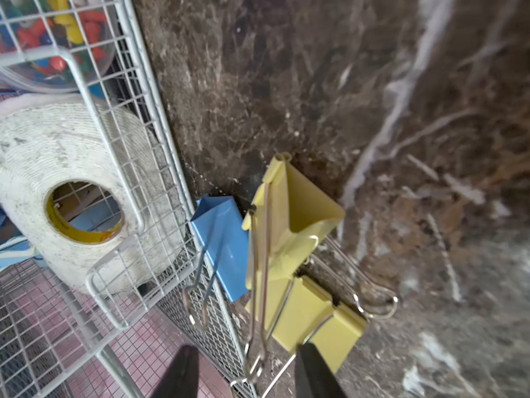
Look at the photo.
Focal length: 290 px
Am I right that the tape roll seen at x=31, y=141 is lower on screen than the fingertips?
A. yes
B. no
B
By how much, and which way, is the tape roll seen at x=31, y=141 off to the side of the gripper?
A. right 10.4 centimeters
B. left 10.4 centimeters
B
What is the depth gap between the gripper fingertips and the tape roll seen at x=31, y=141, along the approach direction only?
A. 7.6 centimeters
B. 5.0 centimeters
A
